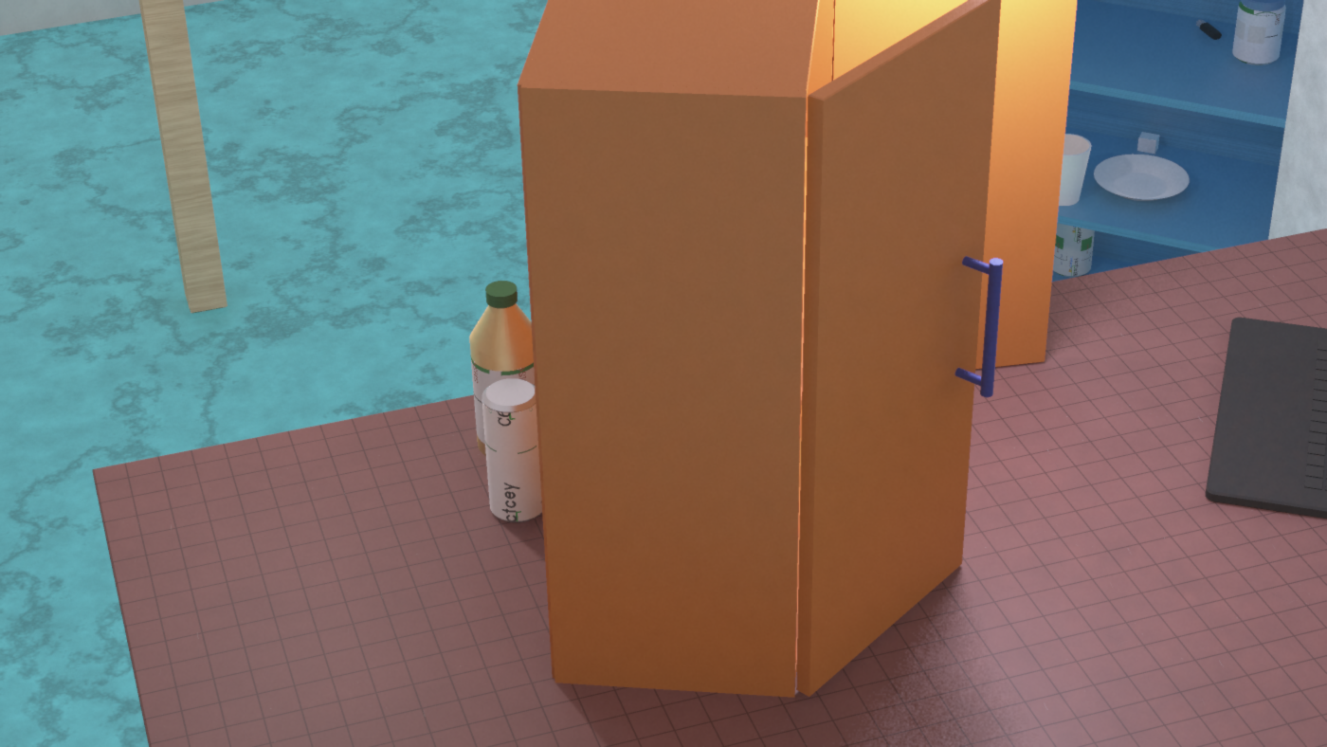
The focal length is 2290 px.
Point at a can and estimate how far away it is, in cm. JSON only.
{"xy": [512, 449], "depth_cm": 210.9}
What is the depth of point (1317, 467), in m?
2.189
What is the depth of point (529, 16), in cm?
494.2
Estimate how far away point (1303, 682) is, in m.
1.955
